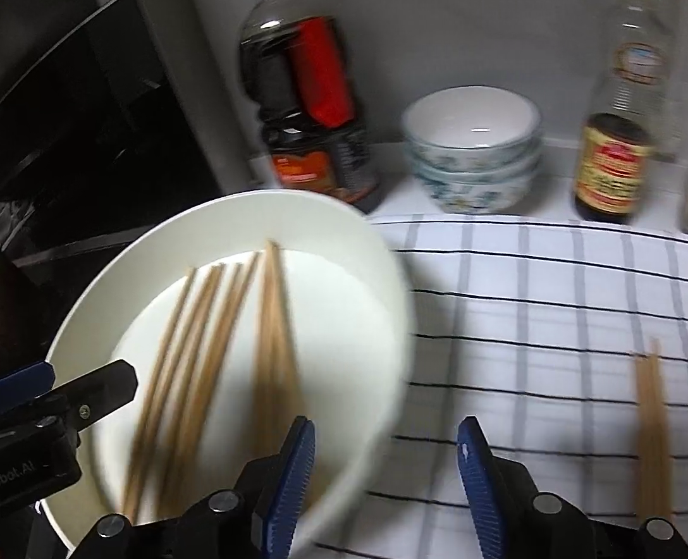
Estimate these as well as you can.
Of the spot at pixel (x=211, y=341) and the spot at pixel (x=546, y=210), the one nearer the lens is the spot at pixel (x=211, y=341).
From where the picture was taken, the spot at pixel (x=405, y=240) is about 33.1 centimetres away.
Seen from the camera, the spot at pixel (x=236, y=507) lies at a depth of 6.8 centimetres.
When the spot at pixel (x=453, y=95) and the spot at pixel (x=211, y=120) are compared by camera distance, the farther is the spot at pixel (x=211, y=120).
